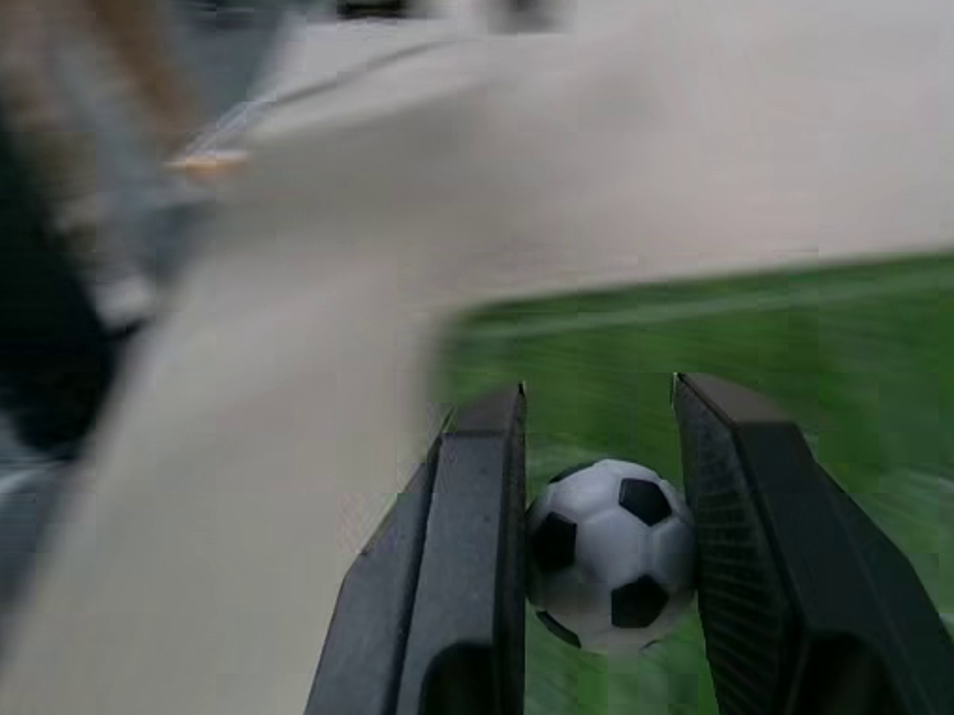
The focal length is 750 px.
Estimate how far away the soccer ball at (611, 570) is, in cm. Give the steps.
True size ≈ 2.2 cm
Opposite edges: (611, 460), (611, 653)
Apparent size = 653 - 460 = 193 px
Distance = focal length · true size / apparent size = 750 · 2.2 / 193 = 8.5 cm
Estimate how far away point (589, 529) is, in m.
0.082
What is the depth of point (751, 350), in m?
0.212
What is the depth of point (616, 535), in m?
0.082
